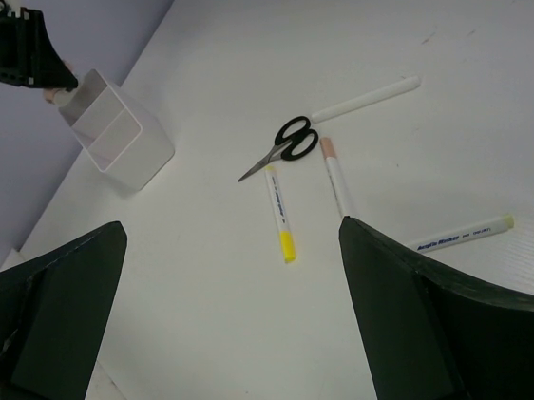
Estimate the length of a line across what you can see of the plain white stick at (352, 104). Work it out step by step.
Real size ≈ 12.2 cm
Opposite edges: (311, 119), (420, 80)
Size in pixels = sqrt((420 - 311)^2 + (119 - 80)^2) = 116 px
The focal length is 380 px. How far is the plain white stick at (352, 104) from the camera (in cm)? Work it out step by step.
Distance from the camera = focal length * real size / size in pixels = 380 * 12.2 / 116 = 40.0 cm
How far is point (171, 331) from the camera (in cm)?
42.8
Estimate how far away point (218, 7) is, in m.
0.741
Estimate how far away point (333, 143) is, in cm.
41.6
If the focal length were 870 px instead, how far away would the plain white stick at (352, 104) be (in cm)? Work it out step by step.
Distance from the camera = focal length * real size / size in pixels = 870 * 12.2 / 116 = 91.5 cm
